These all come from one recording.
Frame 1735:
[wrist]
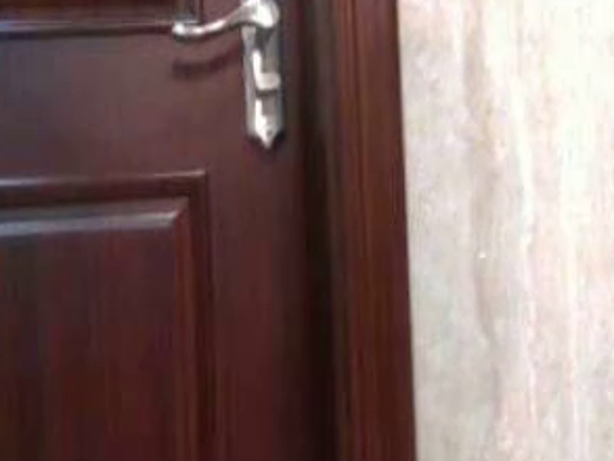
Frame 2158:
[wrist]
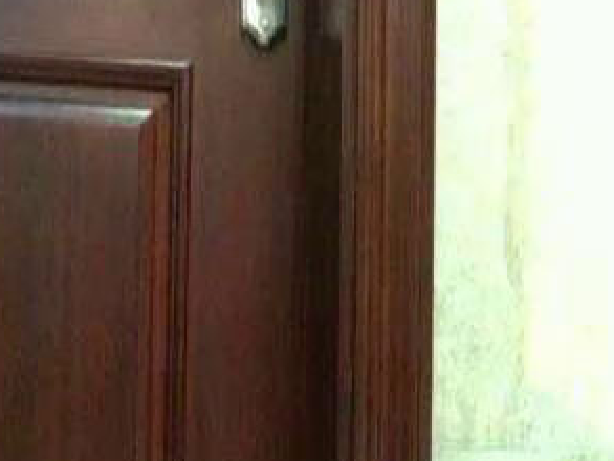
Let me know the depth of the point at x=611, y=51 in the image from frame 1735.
0.783 m
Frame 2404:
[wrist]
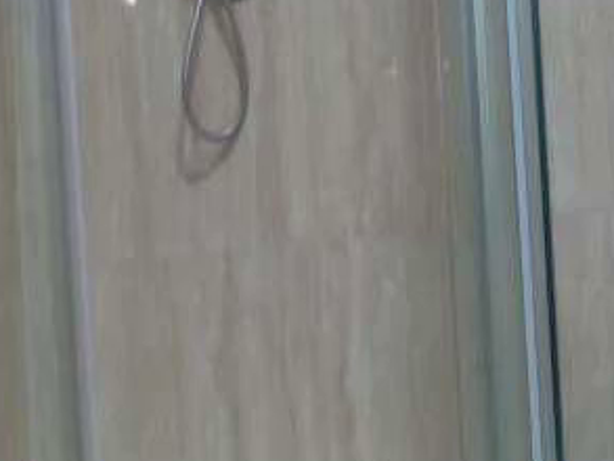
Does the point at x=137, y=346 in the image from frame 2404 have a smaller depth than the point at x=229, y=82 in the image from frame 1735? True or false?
false
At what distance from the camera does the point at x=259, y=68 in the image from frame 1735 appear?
0.796 m
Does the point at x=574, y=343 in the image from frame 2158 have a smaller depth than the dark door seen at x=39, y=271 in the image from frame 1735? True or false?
true
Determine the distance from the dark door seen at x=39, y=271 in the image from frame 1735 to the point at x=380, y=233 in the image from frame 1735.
0.375 m
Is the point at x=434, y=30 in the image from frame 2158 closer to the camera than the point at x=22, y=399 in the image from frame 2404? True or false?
true
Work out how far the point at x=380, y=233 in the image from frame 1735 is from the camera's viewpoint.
0.695 m
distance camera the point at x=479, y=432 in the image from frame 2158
0.605 m
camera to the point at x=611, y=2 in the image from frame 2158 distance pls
0.675 m
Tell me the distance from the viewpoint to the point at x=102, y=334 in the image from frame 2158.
0.611 m
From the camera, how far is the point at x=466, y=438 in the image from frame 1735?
0.712 m
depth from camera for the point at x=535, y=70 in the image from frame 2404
0.835 m
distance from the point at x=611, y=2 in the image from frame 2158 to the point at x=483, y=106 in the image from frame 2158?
0.149 m
